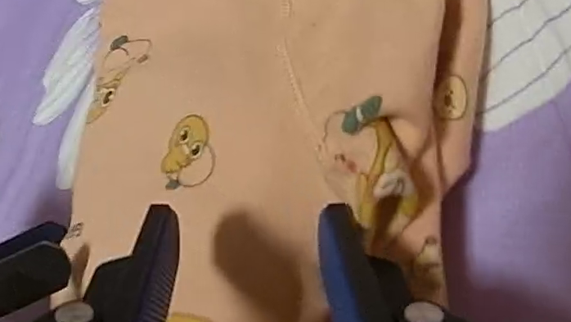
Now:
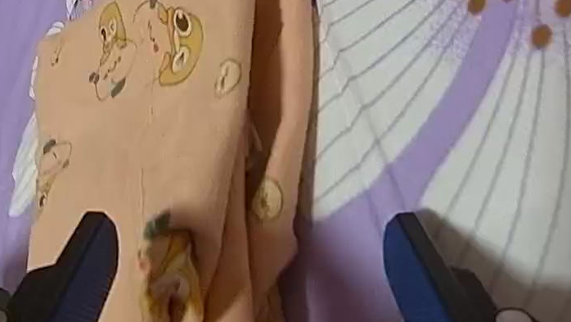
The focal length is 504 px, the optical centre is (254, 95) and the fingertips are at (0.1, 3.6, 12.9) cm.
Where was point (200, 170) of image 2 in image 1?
[405, 57]
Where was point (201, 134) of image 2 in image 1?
[394, 23]
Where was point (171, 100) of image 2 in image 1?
out of view
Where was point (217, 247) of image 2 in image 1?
[421, 139]
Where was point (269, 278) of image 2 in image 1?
[448, 184]
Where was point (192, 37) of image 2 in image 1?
out of view
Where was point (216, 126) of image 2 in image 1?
[421, 14]
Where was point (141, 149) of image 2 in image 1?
[275, 41]
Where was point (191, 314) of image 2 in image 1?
[401, 213]
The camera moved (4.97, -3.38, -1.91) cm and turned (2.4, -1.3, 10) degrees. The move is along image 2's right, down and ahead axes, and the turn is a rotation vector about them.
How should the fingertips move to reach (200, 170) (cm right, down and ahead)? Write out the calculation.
Match in image 1: (405, 57)
Lens distortion: small
With the camera's turn undone = (405, 57) rotated by (-2.4, 1.3, -10) degrees = (410, 51)
Parallax in x = 410 - 200 = 210 px
Pixels from centre = 410 - 254 = 156 px
Depth = (focal length * move right - pixels from centre * move ahead) / parallax = (504 * 4.97 - 156 * (-1.91)) / 210 = (2504.88 - (-297.96)) / 210 = 2802.84 / 210 = 13.3 cm
Right of the camera = (x - centre x) * depth / focal length = (200 - 254) * 13.3 / 504 = -1.4 cm
Down from the camera = (y - centre y) * depth / focal length = (170 - 95) * 13.3 / 504 = 2.0 cm
From the fingertips = (right, down, depth) - fingertips = (-1.4, 2.0, 13.3) - (0.1, 3.6, 12.9) = (-1.5, -1.6, 0.4) cm
Is that point where the fingertips would close? maybe
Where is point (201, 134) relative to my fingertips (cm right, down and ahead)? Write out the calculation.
Match in image 1: (394, 23)
Lens distortion: small
With the camera's turn undone = (394, 23) rotated by (-2.4, 1.3, -10) degrees = (393, 20)
Parallax in x = 393 - 201 = 192 px
Pixels from centre = 393 - 254 = 139 px
Depth = (focal length * move right - pixels from centre * move ahead) / parallax = (504 * 4.97 - 139 * (-1.91)) / 192 = (2504.88 - (-265.49)) / 192 = 2770.37 / 192 = 14.4 cm
Right of the camera = (x - centre x) * depth / focal length = (201 - 254) * 14.4 / 504 = -1.5 cm
Down from the camera = (y - centre y) * depth / focal length = (134 - 95) * 14.4 / 504 = 1.1 cm
From the fingertips = (right, down, depth) - fingertips = (-1.5, 1.1, 14.4) - (0.1, 3.6, 12.9) = (-1.6, -2.5, 1.5) cm
Is that point where the fingertips would close? no
